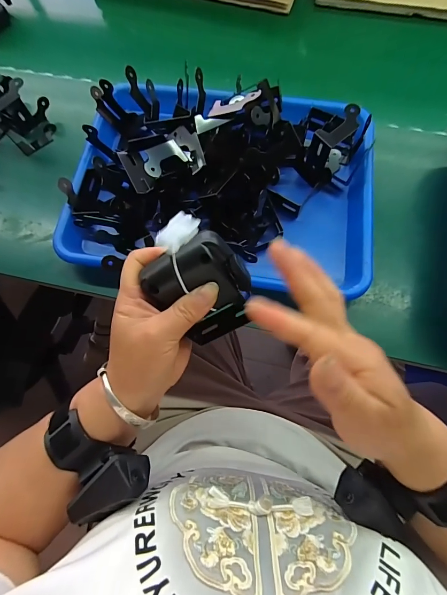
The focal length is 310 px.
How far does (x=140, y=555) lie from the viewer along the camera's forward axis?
186mm

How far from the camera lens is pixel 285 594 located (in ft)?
0.59

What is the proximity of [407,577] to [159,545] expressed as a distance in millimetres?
160

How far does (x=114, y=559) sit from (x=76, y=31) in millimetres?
751

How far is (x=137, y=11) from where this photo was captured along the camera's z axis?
1.818ft

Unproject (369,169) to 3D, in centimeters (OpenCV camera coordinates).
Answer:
(16.2, -14.3, 34.5)

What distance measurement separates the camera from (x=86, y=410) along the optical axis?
0.24m

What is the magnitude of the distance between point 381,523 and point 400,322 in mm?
186

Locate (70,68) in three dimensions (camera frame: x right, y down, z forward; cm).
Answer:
(-29.0, -43.4, 58.7)

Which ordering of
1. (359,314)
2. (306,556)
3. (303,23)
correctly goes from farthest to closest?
1. (303,23)
2. (359,314)
3. (306,556)

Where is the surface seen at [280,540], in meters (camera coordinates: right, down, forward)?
(0.039, 0.165, 0.210)

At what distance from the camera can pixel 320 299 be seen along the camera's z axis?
0.20 metres

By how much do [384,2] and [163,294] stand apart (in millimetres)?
575

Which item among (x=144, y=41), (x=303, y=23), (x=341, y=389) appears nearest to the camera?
(x=341, y=389)

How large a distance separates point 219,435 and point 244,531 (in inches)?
7.08

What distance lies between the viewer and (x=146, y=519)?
206 millimetres

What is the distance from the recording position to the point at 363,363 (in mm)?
178

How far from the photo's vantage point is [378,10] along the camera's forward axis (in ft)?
1.55

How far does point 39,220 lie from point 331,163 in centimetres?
35.6

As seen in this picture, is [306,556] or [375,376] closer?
[375,376]

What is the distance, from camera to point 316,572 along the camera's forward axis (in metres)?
0.19

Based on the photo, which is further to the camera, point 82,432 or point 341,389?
point 82,432

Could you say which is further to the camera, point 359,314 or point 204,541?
point 359,314
